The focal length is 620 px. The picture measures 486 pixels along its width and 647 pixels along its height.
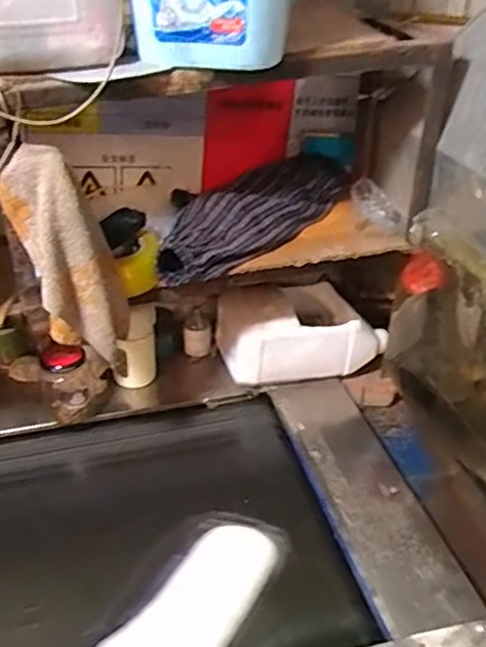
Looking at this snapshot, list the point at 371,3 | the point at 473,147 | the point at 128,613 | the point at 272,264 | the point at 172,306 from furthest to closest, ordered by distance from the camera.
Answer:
the point at 172,306 > the point at 371,3 > the point at 272,264 > the point at 473,147 > the point at 128,613

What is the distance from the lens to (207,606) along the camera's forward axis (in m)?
0.488

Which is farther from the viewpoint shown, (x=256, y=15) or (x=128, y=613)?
(x=256, y=15)

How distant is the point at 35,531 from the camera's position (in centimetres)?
87.4

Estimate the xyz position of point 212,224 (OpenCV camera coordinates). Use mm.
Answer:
(-46, -150, 939)

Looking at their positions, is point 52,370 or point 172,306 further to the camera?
point 172,306

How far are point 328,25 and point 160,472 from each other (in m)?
0.713

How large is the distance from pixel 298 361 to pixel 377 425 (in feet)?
0.630

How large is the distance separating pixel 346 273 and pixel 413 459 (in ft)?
1.304

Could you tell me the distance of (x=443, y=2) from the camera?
1080mm

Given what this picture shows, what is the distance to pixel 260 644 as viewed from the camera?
72.0 cm

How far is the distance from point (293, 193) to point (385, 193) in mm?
169

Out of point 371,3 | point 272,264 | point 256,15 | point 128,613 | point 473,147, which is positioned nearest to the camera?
point 128,613

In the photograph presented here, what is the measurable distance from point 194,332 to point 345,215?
347 mm

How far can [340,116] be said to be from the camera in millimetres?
1092

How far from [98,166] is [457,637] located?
0.838 metres

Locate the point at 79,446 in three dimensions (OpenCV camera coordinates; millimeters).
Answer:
(-264, 198, 1008)

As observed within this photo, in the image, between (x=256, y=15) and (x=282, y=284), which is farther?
(x=282, y=284)

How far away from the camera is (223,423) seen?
3.445 feet

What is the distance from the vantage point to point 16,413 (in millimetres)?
1010

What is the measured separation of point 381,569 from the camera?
810mm

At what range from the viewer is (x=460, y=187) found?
90.1 cm

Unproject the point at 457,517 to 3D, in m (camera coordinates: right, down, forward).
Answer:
(0.334, 0.302, 0.979)
